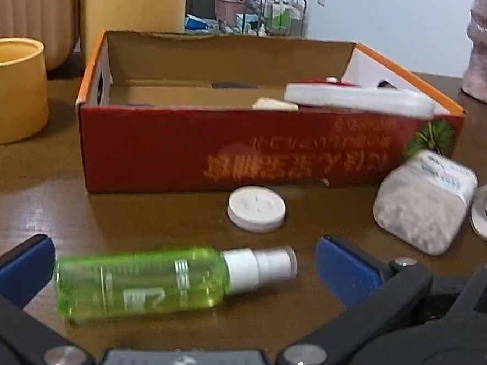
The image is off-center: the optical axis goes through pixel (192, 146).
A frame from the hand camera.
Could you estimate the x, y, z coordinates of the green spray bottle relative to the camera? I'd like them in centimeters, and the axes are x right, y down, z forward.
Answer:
[-2.2, 7.0, 18.8]
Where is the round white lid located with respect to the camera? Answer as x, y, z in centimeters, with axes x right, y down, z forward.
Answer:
[4.8, 4.9, 27.6]
